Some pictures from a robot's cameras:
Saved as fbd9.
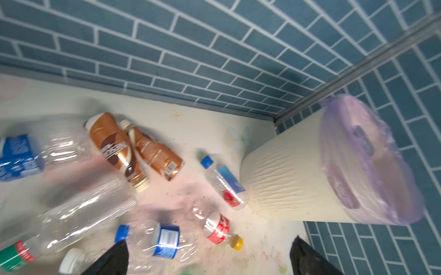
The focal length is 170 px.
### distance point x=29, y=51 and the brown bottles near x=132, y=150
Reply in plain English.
Looks like 10.2 inches.

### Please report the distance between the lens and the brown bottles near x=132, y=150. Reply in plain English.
I'd estimate 13.1 inches.

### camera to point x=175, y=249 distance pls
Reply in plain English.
About 11.8 inches.

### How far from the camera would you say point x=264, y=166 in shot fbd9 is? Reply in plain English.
17.5 inches or so.

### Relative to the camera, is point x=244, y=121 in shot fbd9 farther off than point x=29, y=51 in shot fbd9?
Yes.

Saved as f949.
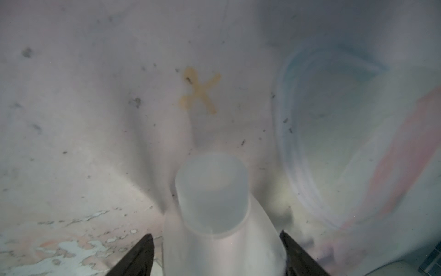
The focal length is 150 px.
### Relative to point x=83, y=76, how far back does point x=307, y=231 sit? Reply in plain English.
Close to 4.5 inches.

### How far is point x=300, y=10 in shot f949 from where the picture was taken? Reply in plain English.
2.7 inches.

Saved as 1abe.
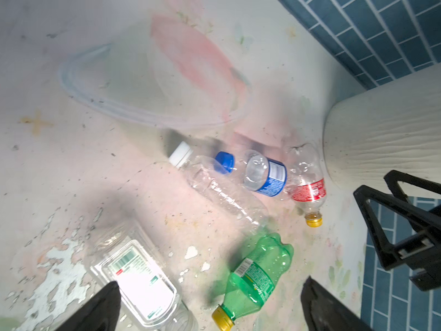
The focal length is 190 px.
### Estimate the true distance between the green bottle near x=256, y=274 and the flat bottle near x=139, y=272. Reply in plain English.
approx 6.8 inches

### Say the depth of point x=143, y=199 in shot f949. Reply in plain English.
Point x=143, y=199 in shot f949 sits about 3.9 inches away.

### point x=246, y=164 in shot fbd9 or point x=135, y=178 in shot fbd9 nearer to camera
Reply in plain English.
Point x=135, y=178 in shot fbd9, I think.

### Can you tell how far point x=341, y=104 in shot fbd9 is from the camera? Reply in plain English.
Point x=341, y=104 in shot fbd9 sits about 13.2 inches away.

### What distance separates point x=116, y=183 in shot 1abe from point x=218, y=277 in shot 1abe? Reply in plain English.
About 8.1 inches, straight-line.

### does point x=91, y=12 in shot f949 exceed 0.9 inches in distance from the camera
Yes.

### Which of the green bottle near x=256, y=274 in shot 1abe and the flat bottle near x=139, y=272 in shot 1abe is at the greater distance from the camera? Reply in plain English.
The green bottle is more distant.

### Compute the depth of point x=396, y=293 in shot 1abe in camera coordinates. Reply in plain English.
22.6 inches from the camera.

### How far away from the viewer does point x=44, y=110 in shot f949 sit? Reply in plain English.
Approximately 2.6 inches.

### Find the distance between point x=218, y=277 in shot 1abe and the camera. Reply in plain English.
It's about 11.4 inches away.

